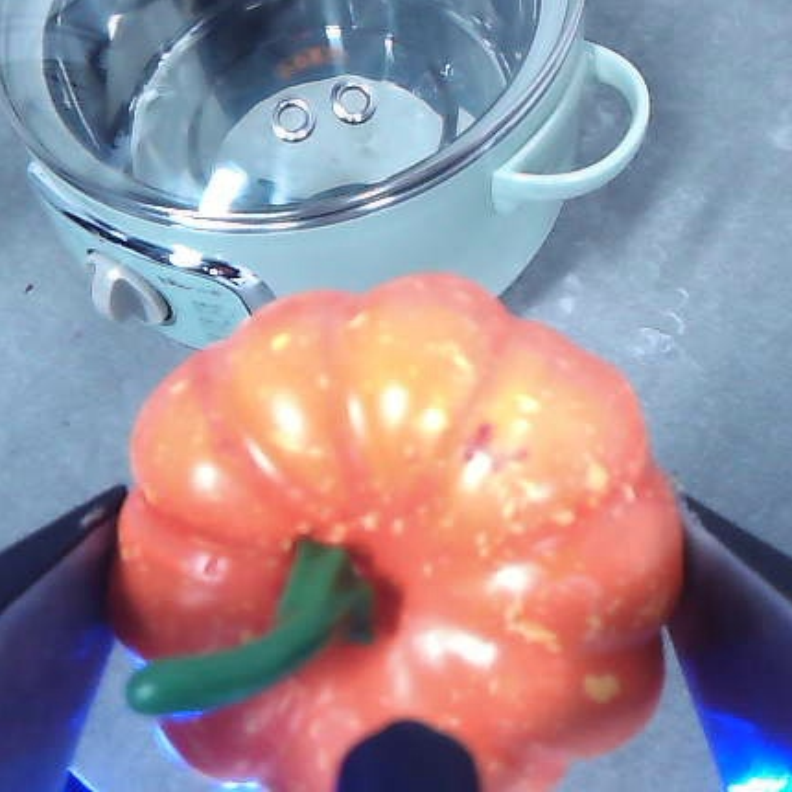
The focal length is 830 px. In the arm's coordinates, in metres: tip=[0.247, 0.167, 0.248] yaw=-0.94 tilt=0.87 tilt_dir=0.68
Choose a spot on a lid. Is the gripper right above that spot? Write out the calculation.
Lid: pixel (319, 87)
Going straight down, the gripper lands at: (393, 507)
Gap right in the picture ~ -0.053 m
Gap up in the picture ~ 0.314 m
Picture right, in the arm's axes = (cos(yaw), sin(yaw)) = (cos(-0.94), sin(-0.94)) = (0.590, -0.808)
Picture up, in the arm's axes = (-sin(yaw), cos(yaw)) = (0.808, 0.590)
Move = gap right * picture right + gap up * picture up = -0.053 * (0.590, -0.808) + 0.314 * (0.808, 0.590) = (0.222, 0.228) m
New position = tip + move = (0.247, 0.167) + (0.222, 0.228) = (0.469, 0.395) m
Length of the move = sqrt(0.222**2 + 0.228**2) = 0.318 m
Lined up (within 0.02 m)? 0.318 >= 0.02, so no
